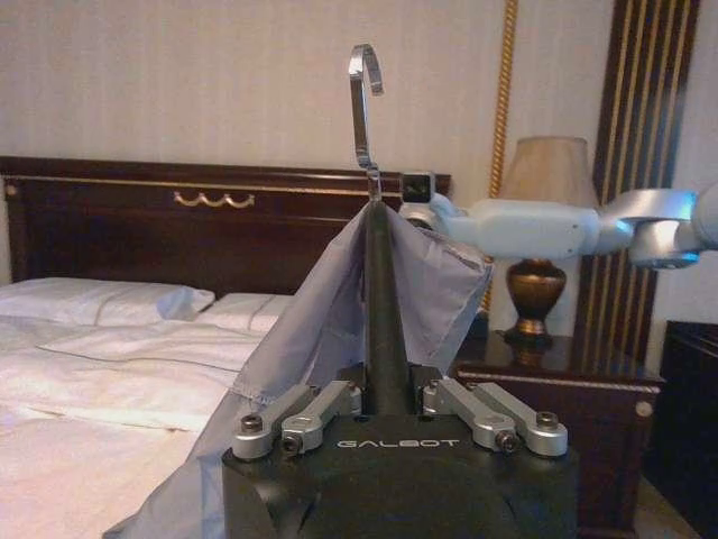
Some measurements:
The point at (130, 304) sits 1.60 metres from the camera.
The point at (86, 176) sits 1.89 metres from the camera.
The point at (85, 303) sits 1.59 metres from the camera.
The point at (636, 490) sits 1.35 metres from the camera.
